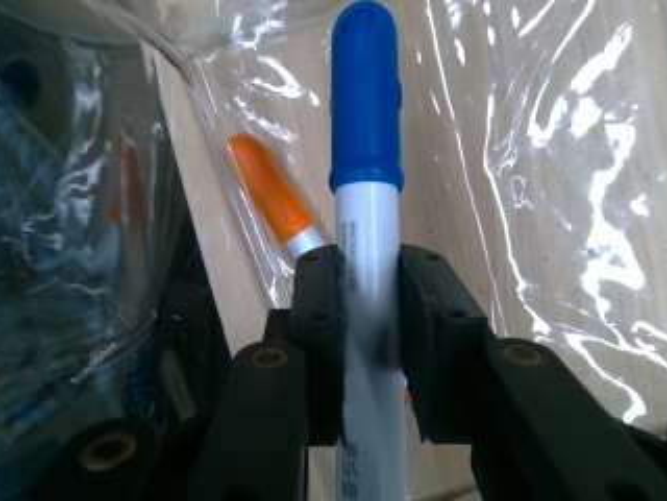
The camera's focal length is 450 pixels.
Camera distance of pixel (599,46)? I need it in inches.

7.1in

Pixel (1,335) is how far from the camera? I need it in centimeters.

19.6cm

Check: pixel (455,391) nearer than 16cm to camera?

yep

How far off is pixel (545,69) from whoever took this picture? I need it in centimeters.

18.3cm

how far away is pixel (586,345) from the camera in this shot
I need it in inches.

8.0in

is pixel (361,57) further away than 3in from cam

yep

